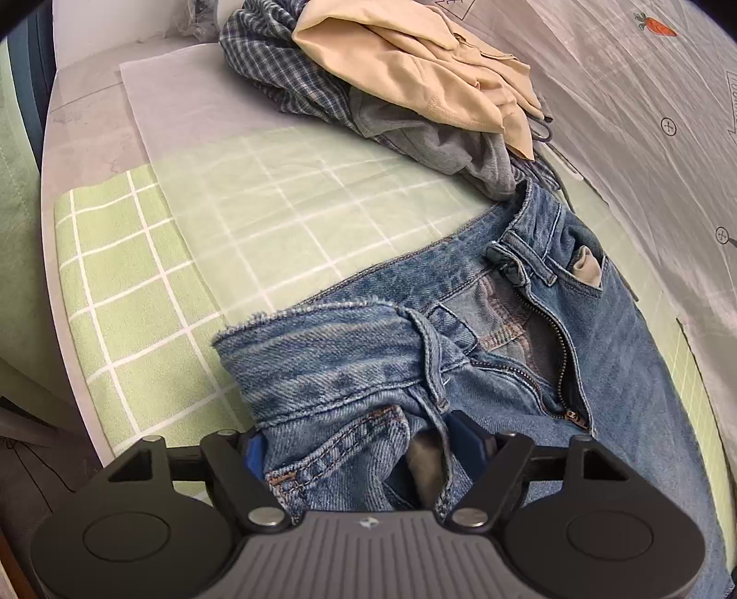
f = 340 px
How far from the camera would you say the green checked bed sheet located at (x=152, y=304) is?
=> around 159 mm
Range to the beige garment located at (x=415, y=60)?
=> around 231 mm
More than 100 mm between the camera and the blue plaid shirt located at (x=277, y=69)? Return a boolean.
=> true
